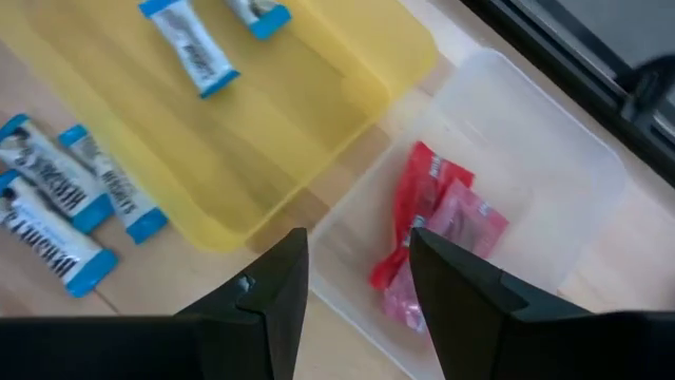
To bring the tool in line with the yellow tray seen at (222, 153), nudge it left.
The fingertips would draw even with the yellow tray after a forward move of 0.146 metres.
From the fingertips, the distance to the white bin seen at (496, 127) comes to 0.219 metres.
